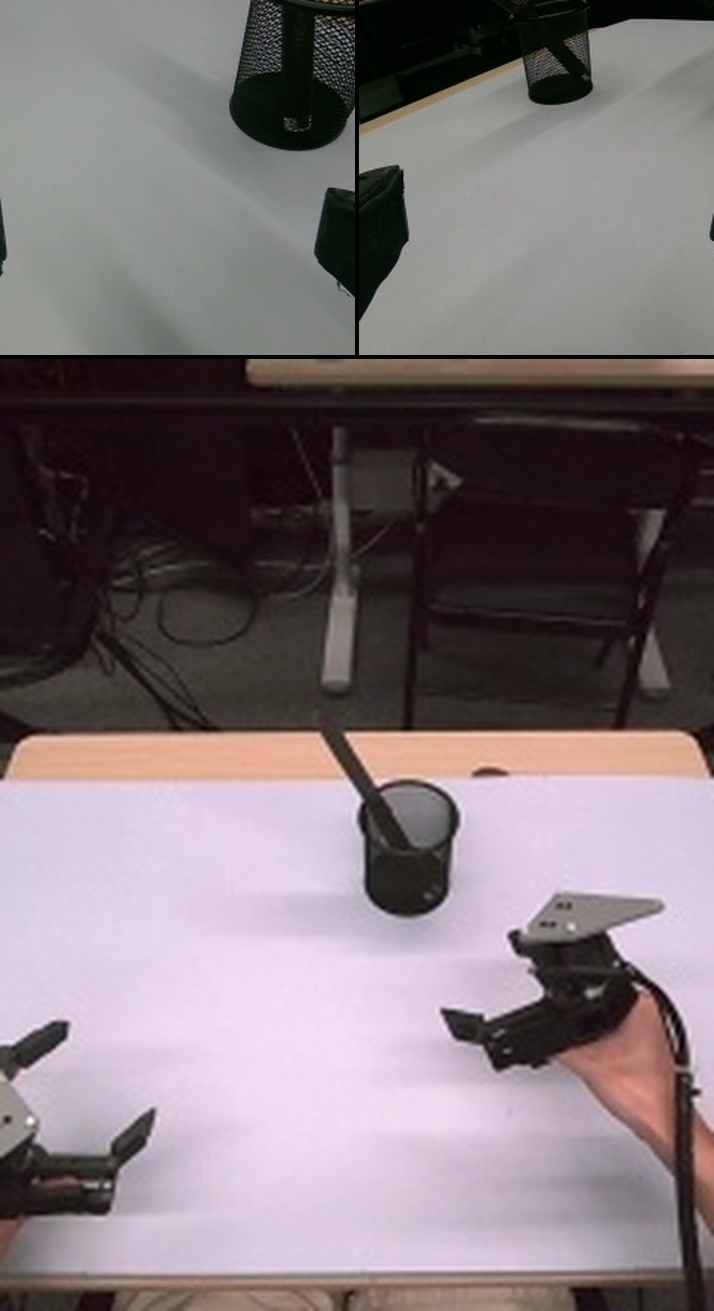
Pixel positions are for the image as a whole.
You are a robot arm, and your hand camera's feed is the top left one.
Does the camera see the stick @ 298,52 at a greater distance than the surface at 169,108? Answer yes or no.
No.

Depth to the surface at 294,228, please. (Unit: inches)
7.8 inches.

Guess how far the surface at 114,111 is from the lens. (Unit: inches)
10.1 inches.

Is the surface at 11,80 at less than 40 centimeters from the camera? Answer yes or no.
Yes.

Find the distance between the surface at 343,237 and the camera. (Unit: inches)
3.4 inches.

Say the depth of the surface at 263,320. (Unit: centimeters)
16.7 centimeters.

